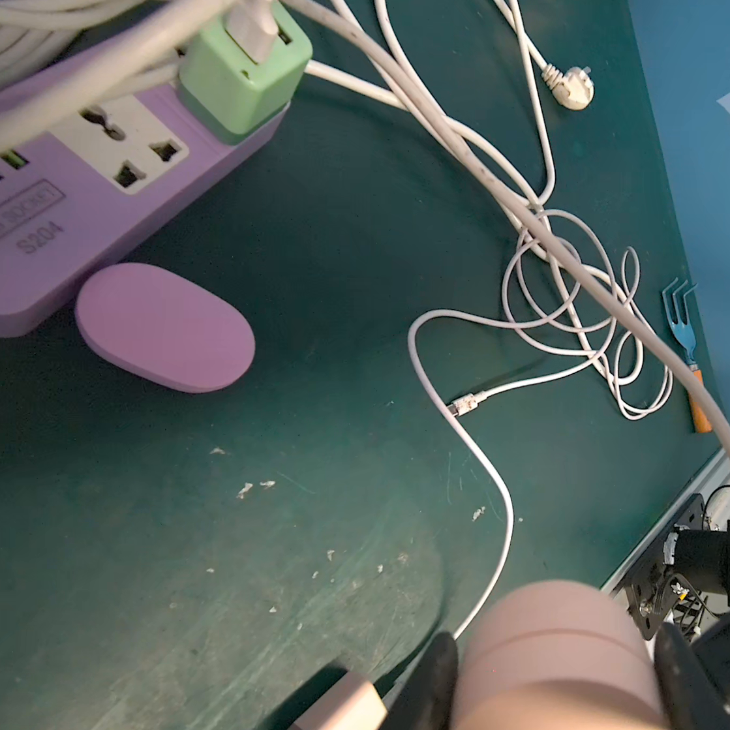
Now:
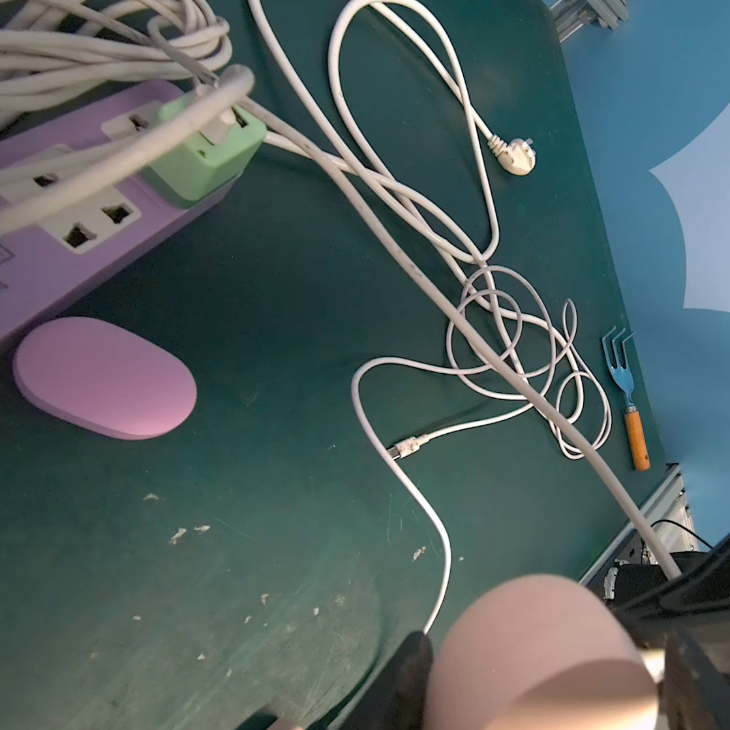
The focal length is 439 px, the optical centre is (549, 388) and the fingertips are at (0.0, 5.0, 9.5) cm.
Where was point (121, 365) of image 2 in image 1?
[179, 315]
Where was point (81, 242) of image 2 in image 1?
[132, 182]
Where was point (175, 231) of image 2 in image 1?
[226, 173]
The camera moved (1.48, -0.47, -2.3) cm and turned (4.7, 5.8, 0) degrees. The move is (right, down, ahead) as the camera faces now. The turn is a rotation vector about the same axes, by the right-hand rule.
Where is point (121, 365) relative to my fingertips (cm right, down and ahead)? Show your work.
Match in image 1: (179, 315)
Lens distortion: small
Without the rotation = (179, 315) rotated by (-4.7, -5.8, 0) degrees = (100, 346)
Parallax in x = 100 - 121 = -21 px
Pixels from centre = 100 - 549 = -449 px
Depth = (focal length * move right - pixels from centre * move ahead) / parallax = (439 * 1.48 - (-449) * (-2.3)) / (-21) = (649.72 - 1032.7) / (-21) = -382.98 / (-21) = 18.2 cm
Right of the camera = (x - centre x) * depth / focal length = (121 - 549) * 18.2 / 439 = -17.7 cm
Down from the camera = (y - centre y) * depth / focal length = (365 - 388) * 18.2 / 439 = -1.0 cm
From the fingertips = (right, down, depth) - fingertips = (-17.7, -1.0, 18.2) - (0.0, 5.0, 9.5) = (-17.7, -6.0, 8.7) cm
Is that point where the fingertips would close? no
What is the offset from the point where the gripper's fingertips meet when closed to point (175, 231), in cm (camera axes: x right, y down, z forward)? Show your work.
Match in image 1: (226, 173)
Lens distortion: small, but non-square pixels can throw off triangulation
Estimated depth ≈ 22.7 cm
Right of the camera ≈ -19.4 cm
Down from the camera ≈ -7.7 cm
From the fingertips = (right, down, depth) - fingertips = (-19.4, -7.7, 22.7) - (0.0, 5.0, 9.5) = (-19.4, -12.7, 13.2) cm
Is that point where the fingertips would close? no
